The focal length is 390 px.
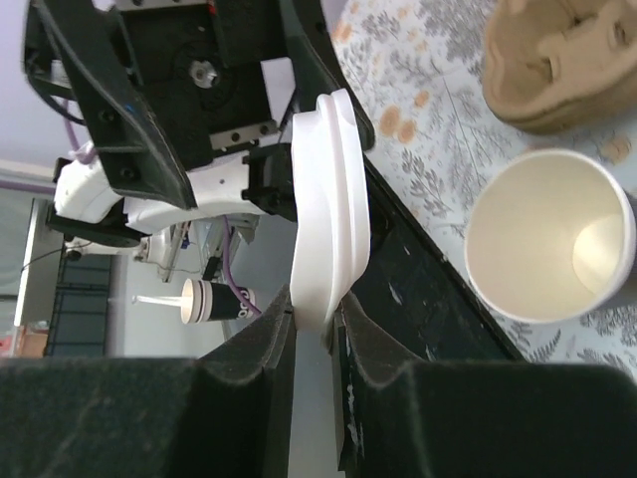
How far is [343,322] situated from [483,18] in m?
0.402

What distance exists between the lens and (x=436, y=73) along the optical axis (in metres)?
0.431

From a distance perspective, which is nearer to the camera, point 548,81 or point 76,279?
point 548,81

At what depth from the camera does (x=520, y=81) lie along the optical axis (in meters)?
0.275

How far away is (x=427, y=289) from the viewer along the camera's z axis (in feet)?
1.337

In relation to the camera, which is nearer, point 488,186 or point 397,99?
point 488,186

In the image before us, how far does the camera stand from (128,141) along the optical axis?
0.636ft

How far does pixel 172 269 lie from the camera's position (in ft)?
4.701

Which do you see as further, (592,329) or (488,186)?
(592,329)

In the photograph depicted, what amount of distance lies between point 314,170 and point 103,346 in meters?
2.621

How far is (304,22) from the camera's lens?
0.215m

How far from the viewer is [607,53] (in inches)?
9.87

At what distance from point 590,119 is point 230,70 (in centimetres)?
22.6

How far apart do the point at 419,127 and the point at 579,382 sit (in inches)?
17.53

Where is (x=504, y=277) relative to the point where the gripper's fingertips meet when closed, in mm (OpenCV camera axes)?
(108, 0, 75)

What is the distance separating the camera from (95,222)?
50.9 cm

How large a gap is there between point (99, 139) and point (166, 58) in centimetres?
6.3

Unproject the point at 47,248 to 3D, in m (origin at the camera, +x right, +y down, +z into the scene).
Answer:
(-0.591, 0.011, 0.842)

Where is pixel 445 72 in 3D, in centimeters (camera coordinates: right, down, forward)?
(13.7, -18.5, 41.9)

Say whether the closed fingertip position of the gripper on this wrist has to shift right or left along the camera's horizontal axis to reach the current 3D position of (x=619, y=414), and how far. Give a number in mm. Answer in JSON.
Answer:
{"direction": "right", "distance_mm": 25}

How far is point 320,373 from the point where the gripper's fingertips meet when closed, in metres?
0.446

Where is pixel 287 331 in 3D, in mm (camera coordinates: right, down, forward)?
(-8, 22, 99)

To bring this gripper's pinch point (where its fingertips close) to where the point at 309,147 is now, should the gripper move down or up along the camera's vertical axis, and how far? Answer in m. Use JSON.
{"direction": "up", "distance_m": 0.046}

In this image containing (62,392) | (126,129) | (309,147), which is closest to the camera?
(62,392)

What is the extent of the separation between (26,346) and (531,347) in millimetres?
2471

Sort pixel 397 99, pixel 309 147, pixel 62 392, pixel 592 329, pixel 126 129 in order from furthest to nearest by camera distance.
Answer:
pixel 397 99 > pixel 592 329 > pixel 126 129 > pixel 309 147 > pixel 62 392

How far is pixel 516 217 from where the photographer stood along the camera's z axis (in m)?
0.235
